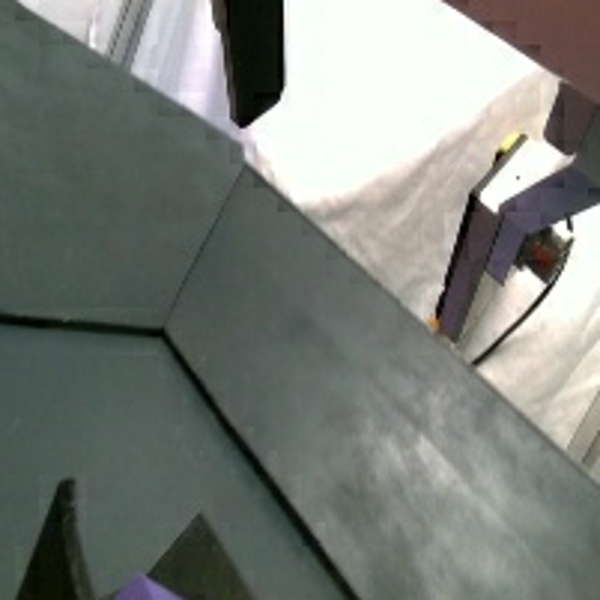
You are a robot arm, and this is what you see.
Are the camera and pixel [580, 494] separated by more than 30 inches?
No
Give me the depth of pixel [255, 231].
Around 22 inches
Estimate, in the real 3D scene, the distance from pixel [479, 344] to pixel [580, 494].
Around 7 inches
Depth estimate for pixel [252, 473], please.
Around 16 inches
